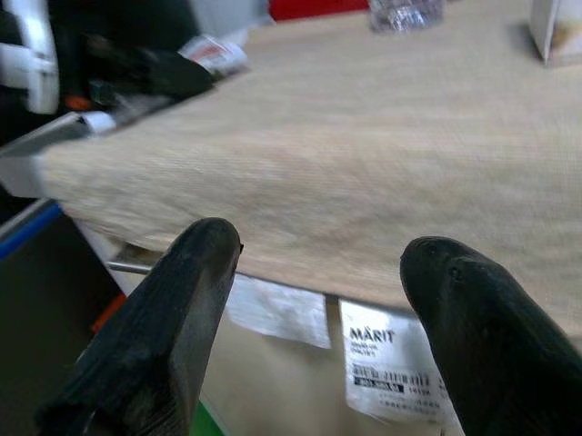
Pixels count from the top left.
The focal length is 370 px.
Query: How far into the scene is the surface at (x=206, y=256), counting from the camera? Answer in a sentence.
Result: The surface at (x=206, y=256) sits about 80 mm away.
Query: Estimate the distance between the camera and the surface at (x=260, y=128). Tell me briefly.
Result: Around 191 mm.
Query: Which sits further from the lens, the surface at (x=70, y=78) or the surface at (x=347, y=20)? Answer in a sentence.
Result: The surface at (x=347, y=20) is more distant.
Query: The surface at (x=465, y=15): more than 600 mm from the lens or not?
Result: no
Query: Which is the more distant of the surface at (x=178, y=133) and the surface at (x=296, y=398)? Tell me briefly.
Result: Looks like the surface at (x=296, y=398).
Query: How far is the surface at (x=347, y=20) to the surface at (x=70, y=78)? Tell me briefly.
Result: About 285 mm, straight-line.
Query: how far is the surface at (x=178, y=133) from the surface at (x=260, y=128) in real life
Tell me briefly.
Result: Just about 56 mm.
